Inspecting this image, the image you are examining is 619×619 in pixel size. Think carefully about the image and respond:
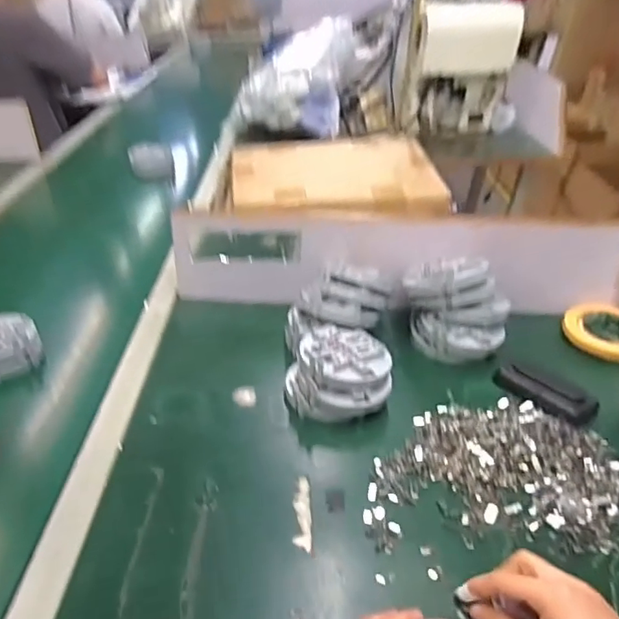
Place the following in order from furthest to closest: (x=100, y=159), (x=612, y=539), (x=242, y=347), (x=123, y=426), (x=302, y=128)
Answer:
(x=100, y=159) > (x=302, y=128) > (x=242, y=347) > (x=123, y=426) > (x=612, y=539)

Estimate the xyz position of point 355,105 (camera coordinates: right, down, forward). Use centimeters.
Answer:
(11.6, -57.0, 163.2)

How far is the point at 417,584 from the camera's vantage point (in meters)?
0.415

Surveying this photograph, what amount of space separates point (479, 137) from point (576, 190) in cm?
106.8

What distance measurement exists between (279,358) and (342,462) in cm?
18.7

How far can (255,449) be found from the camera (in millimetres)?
528

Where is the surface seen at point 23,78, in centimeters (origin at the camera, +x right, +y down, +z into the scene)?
(-90.1, -71.2, 162.8)

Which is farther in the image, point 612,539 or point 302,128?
point 302,128

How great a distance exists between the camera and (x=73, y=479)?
0.462 meters

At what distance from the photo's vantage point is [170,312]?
0.733 m

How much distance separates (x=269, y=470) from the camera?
0.503 meters

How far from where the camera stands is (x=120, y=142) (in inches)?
85.58

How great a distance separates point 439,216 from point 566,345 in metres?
0.304

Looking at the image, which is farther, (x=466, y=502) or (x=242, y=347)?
(x=242, y=347)

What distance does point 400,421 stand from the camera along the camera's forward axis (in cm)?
58.3

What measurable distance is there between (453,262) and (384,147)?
1.565 feet

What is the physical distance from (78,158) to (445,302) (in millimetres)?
1840

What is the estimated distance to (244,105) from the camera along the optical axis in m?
1.465

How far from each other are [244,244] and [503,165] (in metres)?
1.339

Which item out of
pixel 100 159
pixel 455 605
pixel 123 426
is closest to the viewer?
pixel 455 605

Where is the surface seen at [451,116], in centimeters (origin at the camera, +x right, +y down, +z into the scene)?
(35.0, -48.1, 149.5)

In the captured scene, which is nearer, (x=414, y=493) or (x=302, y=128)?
(x=414, y=493)

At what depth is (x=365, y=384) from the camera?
571 millimetres
